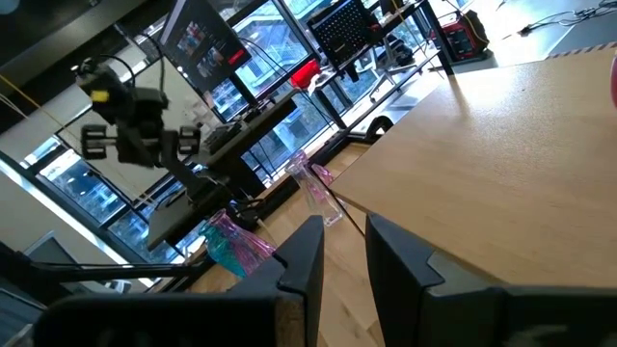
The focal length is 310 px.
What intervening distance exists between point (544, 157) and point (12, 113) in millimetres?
4060

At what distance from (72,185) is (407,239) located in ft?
12.938

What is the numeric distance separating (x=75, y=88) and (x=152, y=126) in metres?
3.344

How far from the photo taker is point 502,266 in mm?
149

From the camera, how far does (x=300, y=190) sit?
2.579 ft

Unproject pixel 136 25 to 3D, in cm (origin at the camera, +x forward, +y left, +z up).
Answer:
(314.6, 182.0, 151.0)

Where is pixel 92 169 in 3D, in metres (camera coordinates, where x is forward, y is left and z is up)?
(3.140, 2.264, 0.055)

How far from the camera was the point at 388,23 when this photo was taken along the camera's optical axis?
8.359 feet

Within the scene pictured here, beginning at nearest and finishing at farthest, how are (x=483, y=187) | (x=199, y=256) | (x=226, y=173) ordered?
(x=483, y=187)
(x=199, y=256)
(x=226, y=173)

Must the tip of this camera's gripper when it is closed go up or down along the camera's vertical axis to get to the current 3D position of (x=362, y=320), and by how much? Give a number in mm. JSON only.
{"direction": "down", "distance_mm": 151}

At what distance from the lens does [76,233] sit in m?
3.068

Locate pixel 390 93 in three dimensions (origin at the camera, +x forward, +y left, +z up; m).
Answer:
(3.745, -0.896, 0.975)

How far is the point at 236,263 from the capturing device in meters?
0.567

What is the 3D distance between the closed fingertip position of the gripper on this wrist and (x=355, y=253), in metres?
0.372

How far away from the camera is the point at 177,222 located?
3.500 ft

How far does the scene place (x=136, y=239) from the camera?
3.400 m

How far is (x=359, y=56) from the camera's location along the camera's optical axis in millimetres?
2471

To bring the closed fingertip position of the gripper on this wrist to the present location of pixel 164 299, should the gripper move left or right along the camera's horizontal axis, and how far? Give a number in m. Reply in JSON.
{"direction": "left", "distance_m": 0.028}

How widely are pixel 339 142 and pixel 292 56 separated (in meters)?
3.299

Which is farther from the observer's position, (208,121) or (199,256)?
(208,121)

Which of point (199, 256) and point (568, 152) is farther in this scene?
point (199, 256)

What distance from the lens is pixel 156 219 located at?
4.232 ft

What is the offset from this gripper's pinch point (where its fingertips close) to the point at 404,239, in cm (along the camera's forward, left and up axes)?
(-2.6, -1.3, 0.1)

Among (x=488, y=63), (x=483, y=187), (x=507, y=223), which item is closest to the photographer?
(x=507, y=223)

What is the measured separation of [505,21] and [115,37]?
397.5 cm

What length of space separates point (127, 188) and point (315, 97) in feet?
6.847

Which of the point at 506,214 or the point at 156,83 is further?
the point at 156,83
